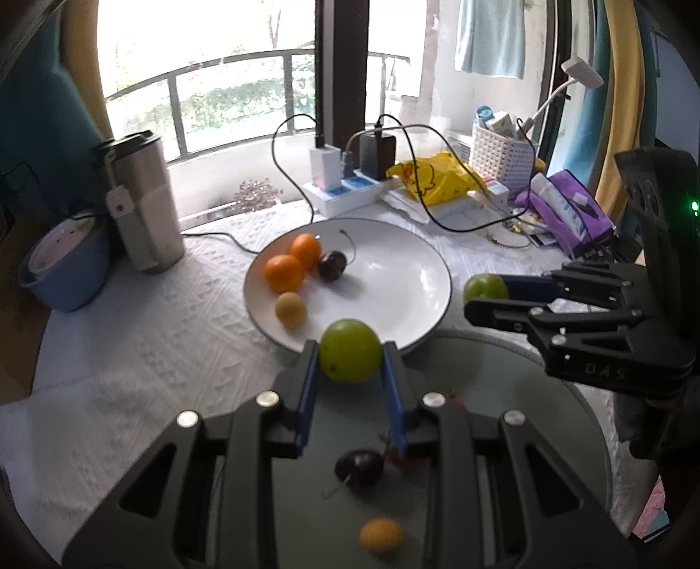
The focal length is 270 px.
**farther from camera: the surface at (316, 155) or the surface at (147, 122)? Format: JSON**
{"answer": "surface at (147, 122)"}

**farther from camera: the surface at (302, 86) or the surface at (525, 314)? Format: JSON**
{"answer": "surface at (302, 86)"}

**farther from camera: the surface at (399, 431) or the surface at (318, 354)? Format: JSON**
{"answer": "surface at (318, 354)"}

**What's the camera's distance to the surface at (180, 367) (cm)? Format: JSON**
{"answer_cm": 18.3}

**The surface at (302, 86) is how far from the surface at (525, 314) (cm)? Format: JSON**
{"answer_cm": 196.8}

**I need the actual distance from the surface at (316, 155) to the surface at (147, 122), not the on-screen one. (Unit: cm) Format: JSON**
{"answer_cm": 165.9}

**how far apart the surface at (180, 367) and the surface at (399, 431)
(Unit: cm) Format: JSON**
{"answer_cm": 19.3}

